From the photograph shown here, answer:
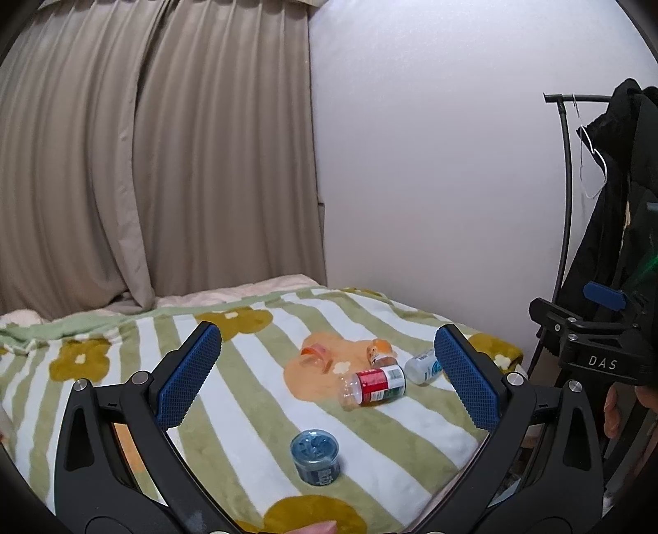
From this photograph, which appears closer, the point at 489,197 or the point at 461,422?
the point at 461,422

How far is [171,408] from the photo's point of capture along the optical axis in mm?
62

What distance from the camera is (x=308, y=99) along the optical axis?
3.890 feet

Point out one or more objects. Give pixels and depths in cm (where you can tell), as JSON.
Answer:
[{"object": "red-labelled clear bottle", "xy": [372, 386]}, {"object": "orange-capped jar", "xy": [381, 353], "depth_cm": 53.1}, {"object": "striped green-and-white blanket", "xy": [255, 415], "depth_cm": 43.1}, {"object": "white wall", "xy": [432, 164], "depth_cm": 78.5}, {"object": "white bottle", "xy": [424, 367], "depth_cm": 46.8}]

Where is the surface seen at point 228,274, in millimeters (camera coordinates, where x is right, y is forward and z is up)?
(-458, 1096, -65)

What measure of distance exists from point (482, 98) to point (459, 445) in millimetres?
935

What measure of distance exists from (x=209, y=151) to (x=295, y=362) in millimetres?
932

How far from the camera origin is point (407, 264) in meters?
0.938

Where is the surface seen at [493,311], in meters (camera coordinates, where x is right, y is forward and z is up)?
(0.542, 0.688, -0.168)

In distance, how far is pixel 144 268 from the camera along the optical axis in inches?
29.54

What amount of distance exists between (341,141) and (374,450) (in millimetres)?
1165

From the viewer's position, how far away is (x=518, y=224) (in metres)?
0.590

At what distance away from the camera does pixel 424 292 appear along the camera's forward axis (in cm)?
89.2

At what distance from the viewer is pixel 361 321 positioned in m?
0.758

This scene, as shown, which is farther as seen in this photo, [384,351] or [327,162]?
[327,162]

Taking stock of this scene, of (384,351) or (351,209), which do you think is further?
(351,209)

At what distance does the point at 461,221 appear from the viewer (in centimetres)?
74.4

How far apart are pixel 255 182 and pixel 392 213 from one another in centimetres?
63.1
